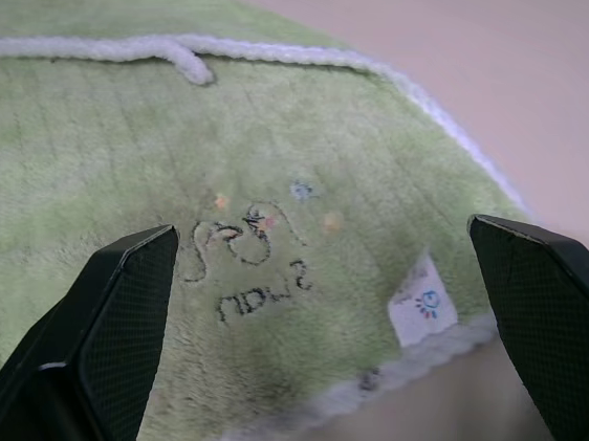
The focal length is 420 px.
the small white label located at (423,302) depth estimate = 14.9 centimeters.
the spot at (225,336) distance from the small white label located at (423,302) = 7.1 centimeters.
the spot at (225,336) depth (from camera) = 14.0 centimeters.
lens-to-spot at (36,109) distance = 20.3 centimeters.
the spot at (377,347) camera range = 14.0 centimeters.
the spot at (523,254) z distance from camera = 8.2 centimeters.
